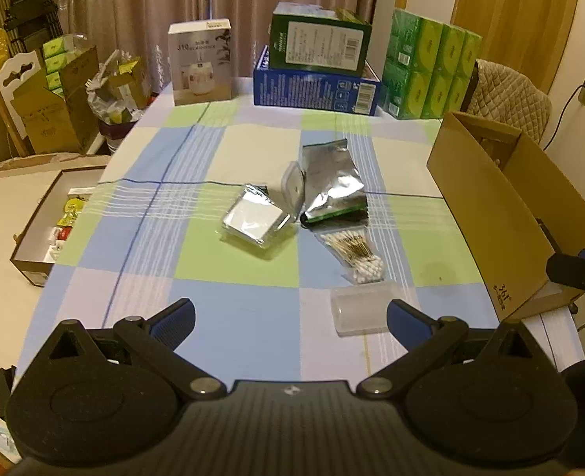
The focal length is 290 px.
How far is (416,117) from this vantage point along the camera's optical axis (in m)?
0.646

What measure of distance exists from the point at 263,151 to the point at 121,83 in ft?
2.801

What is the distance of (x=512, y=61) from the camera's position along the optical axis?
0.608 metres

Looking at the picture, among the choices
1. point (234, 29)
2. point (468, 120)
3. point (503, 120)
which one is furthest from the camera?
point (234, 29)

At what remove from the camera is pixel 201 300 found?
1.020 feet

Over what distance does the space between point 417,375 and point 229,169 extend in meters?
0.445

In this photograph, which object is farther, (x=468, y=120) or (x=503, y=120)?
(x=503, y=120)

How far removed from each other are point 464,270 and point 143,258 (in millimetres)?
435

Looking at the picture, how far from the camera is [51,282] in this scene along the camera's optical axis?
0.291 m

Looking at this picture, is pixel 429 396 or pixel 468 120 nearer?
pixel 429 396

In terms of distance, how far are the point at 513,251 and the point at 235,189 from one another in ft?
1.309

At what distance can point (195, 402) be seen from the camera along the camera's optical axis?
0.054 metres

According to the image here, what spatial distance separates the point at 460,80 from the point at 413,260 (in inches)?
22.34

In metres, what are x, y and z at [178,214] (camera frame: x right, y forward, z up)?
(-0.160, 0.389, 0.032)

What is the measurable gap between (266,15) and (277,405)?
165.5 centimetres

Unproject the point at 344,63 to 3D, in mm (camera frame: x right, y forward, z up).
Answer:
(110, 529, 363)

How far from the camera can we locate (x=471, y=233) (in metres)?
0.386

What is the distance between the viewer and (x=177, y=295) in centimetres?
31.1

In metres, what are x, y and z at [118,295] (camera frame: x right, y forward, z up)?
(-0.206, 0.299, -0.069)

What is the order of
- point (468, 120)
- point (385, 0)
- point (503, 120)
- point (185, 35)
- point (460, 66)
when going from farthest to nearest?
point (385, 0) > point (503, 120) > point (460, 66) > point (185, 35) > point (468, 120)

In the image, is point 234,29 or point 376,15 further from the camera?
point 234,29

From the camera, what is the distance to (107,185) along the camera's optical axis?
41.3 cm

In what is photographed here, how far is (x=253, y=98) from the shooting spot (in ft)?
2.066
